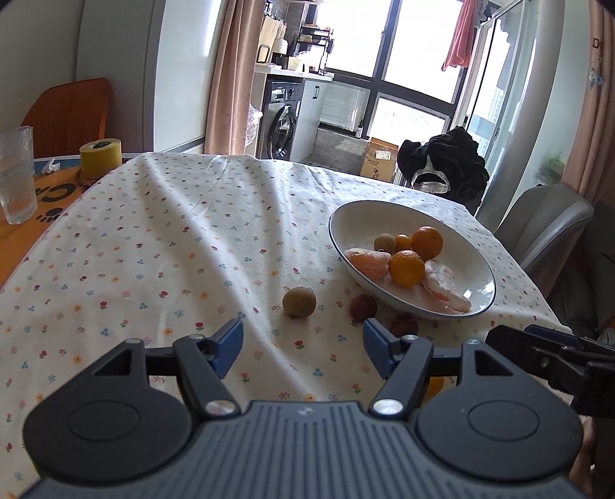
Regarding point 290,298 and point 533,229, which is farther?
point 533,229

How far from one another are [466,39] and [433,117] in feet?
3.48

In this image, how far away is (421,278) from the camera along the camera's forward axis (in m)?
0.27

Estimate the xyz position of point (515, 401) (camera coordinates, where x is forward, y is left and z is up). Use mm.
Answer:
(48, -50, -35)

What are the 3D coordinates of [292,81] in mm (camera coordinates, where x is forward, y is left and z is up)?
(1671, 77, 1181)

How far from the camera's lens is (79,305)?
0.18 metres

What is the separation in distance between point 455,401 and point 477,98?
2.37m

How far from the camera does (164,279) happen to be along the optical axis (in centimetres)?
23.4

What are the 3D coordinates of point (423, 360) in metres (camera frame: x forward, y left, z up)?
(0.078, -0.036, -0.032)

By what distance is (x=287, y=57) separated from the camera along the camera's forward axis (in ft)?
5.38

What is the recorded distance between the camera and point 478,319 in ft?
0.89

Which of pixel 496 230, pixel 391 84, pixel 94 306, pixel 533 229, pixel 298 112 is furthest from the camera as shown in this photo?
pixel 391 84

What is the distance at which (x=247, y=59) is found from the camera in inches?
39.94

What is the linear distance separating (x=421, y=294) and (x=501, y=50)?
2312 mm

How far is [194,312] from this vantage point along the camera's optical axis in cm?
21.7

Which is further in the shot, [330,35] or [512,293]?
[330,35]

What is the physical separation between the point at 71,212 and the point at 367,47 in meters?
2.88

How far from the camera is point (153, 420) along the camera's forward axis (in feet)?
0.16

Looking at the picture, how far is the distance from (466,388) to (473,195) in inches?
49.39

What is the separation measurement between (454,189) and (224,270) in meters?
1.17

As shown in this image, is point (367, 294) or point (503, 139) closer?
point (367, 294)

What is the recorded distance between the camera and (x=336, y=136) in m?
2.68

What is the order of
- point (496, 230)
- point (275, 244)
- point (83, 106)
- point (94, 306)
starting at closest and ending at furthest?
1. point (94, 306)
2. point (275, 244)
3. point (83, 106)
4. point (496, 230)
